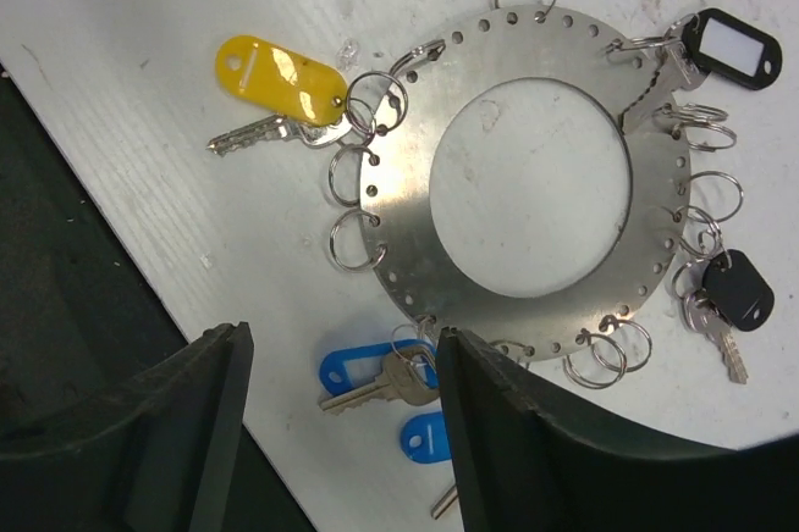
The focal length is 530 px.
Question: If the image were mirrored left-to-right, which side would the black-headed key @ column 739, row 292 be on relative to the yellow-tagged key @ column 275, row 78, right or left?
(A) right (B) left
Answer: (B)

Question: After a 180-degree roll of the camera about its lens axis, is the blue-tagged key @ column 423, row 434 pictured to the left or right of the black-headed key @ column 739, row 292?
(A) left (B) right
Answer: (B)

